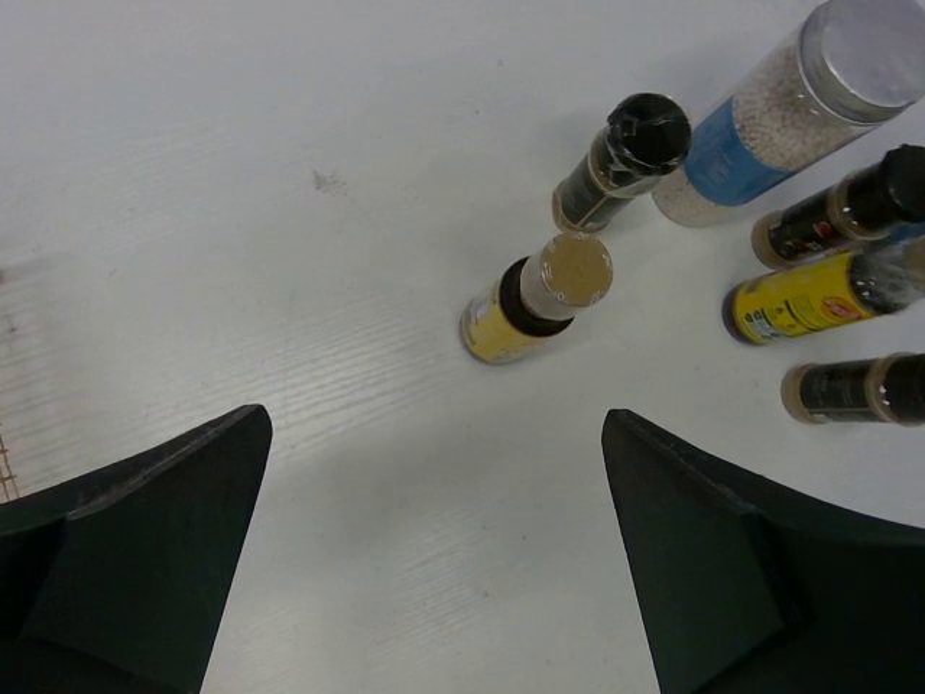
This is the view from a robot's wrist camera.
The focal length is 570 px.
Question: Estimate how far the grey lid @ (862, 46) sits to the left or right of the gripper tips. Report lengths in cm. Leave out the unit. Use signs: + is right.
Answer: 17.1

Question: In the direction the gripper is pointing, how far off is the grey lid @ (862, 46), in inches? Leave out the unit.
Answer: 6.4

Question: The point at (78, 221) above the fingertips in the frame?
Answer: yes

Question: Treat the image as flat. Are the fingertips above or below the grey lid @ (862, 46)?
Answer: below

